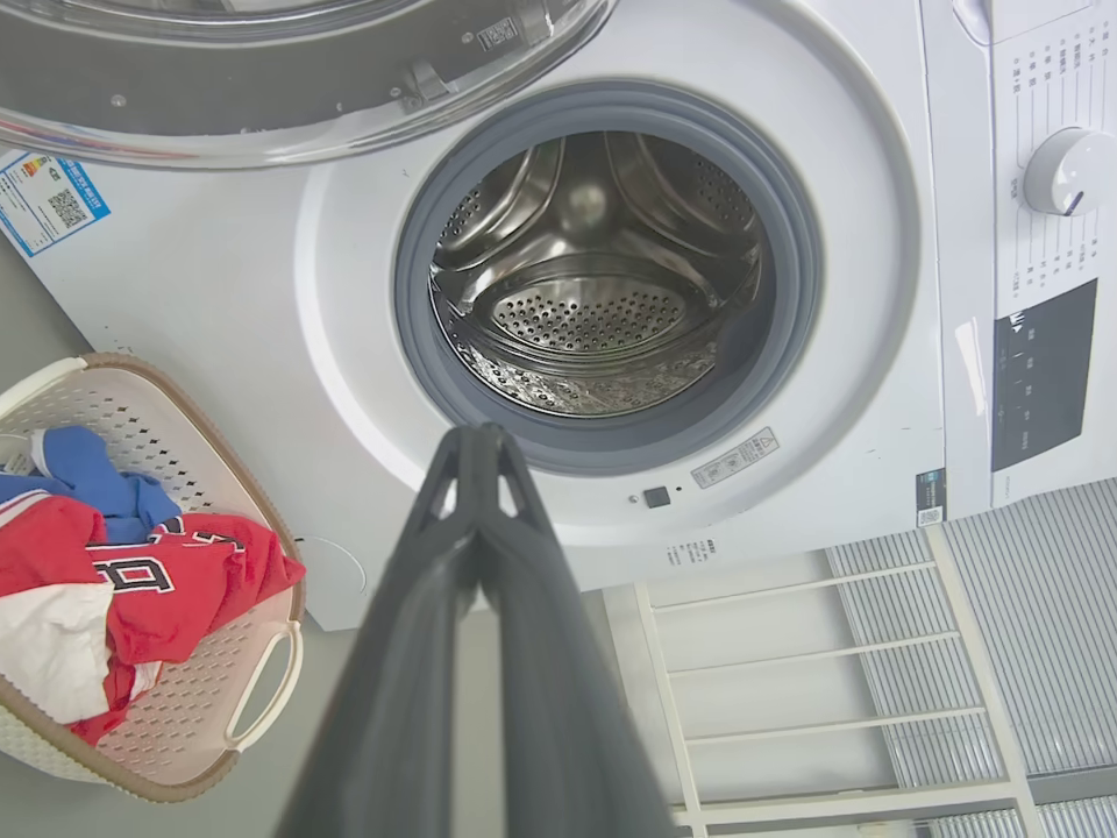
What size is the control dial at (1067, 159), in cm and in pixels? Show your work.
Physical size ≈ 6.0 cm
Edge pixels: (1061, 215), (1072, 127)
Size in pixels = √((1072 − 1061)² + (215 − 127)²) = 89 px
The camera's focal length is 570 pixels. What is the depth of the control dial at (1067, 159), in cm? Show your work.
Depth = focal length × physical size ÷ size in pixels = 570 × 6.0 ÷ 89 = 38.4 cm
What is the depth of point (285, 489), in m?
0.608
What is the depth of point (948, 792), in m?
1.524
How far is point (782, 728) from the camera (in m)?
1.772
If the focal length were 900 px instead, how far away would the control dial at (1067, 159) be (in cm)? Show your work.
Depth = focal length × physical size ÷ size in pixels = 900 × 6.0 ÷ 89 = 60.7 cm
